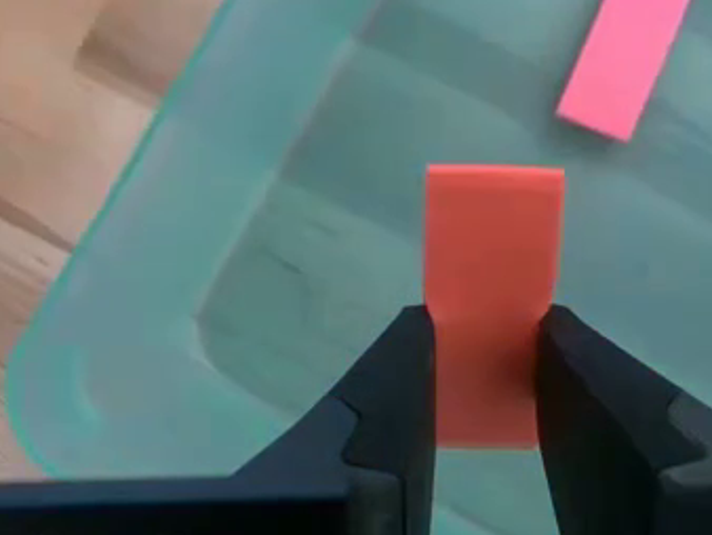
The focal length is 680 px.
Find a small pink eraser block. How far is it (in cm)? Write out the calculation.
Location: (628, 45)
Edge pixels: (589, 33), (664, 65)
Size in the image = √((664 - 589)² + (65 - 33)²) = 82 px
True size ≈ 2.2 cm
Depth = focal length · true size / size in the image = 680 · 2.2 / 82 = 18.2 cm
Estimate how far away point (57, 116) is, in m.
0.193
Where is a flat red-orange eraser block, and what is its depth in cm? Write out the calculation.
Location: (491, 298)
Edge pixels: (487, 446), (495, 166)
Size in the image = √((495 - 487)² + (446 - 166)²) = 280 px
True size ≈ 4.3 cm
Depth = focal length · true size / size in the image = 680 · 4.3 / 280 = 10.4 cm
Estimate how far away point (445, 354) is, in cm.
10.3
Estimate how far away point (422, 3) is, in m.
0.192
